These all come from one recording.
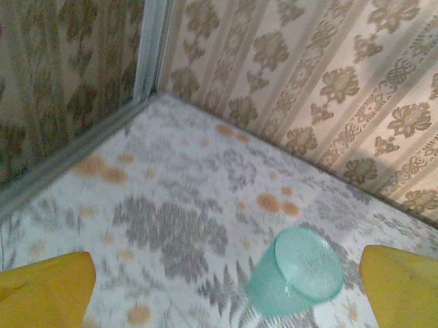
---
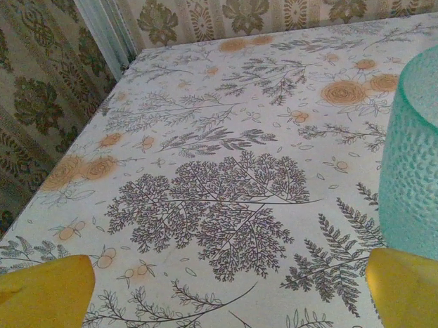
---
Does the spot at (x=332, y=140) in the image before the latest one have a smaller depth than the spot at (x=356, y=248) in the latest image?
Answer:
no
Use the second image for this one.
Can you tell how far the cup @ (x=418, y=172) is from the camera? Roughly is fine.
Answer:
0.10 m
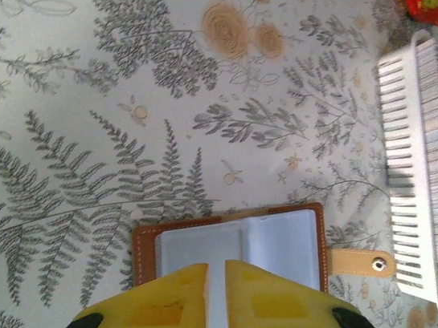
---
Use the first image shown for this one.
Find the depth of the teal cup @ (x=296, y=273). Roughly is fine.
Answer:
0.28 m
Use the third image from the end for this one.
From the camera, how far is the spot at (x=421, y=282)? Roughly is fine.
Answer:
0.07 m
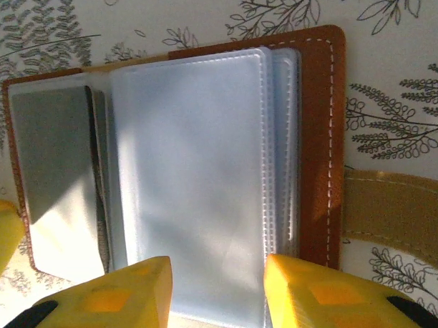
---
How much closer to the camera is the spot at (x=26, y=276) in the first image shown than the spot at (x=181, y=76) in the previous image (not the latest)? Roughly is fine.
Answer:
0.12 m
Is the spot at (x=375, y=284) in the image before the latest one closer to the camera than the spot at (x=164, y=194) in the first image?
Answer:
yes
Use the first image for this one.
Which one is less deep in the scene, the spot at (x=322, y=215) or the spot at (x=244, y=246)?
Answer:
the spot at (x=244, y=246)
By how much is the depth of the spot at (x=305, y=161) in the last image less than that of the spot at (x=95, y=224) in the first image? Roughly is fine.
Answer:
0.23 m
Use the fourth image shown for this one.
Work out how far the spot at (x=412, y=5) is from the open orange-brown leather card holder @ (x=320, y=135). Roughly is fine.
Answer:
0.04 m
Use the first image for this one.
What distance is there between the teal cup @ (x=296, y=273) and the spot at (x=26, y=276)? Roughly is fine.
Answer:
0.26 m
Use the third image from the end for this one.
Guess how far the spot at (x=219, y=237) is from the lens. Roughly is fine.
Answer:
0.18 m
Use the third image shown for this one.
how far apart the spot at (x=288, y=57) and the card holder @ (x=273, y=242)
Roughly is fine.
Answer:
0.15 m
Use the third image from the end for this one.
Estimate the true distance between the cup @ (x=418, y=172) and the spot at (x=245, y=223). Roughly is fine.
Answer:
0.11 m
